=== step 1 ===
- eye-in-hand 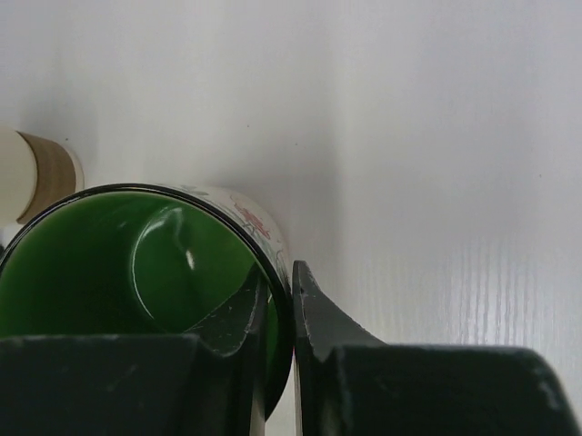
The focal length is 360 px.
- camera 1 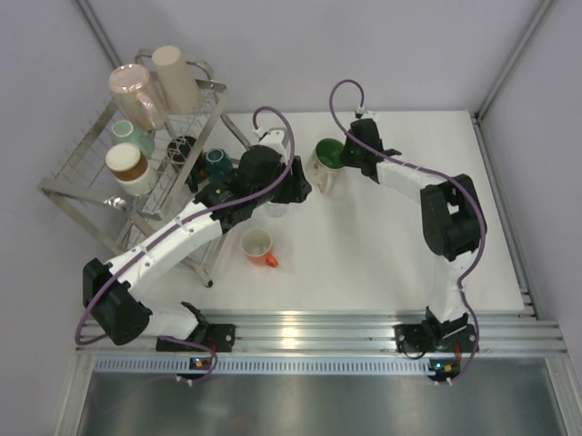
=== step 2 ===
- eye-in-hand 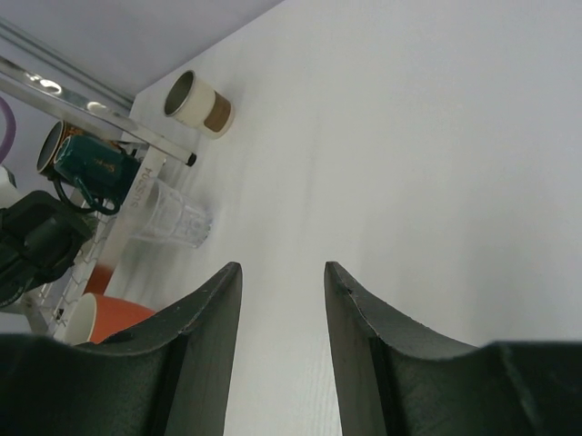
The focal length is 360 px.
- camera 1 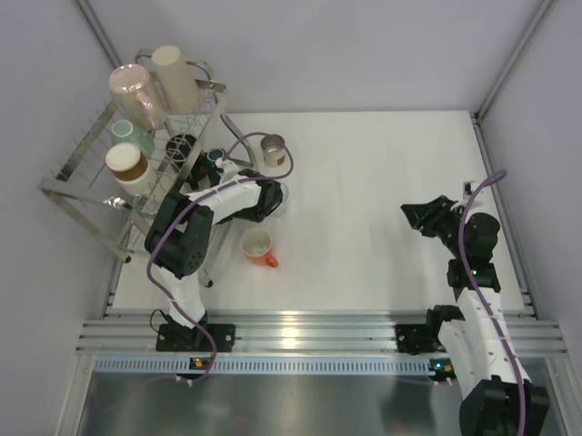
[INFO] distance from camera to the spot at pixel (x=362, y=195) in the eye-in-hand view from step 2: 14 inches
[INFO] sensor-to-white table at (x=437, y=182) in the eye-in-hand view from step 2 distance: 12 inches
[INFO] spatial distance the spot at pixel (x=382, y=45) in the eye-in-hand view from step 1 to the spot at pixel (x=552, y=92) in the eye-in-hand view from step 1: 4 inches
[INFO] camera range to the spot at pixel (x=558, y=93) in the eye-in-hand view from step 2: 10 inches
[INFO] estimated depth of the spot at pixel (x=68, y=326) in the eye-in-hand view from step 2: 18 inches
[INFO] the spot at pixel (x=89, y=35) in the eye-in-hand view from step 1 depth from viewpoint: 11 inches
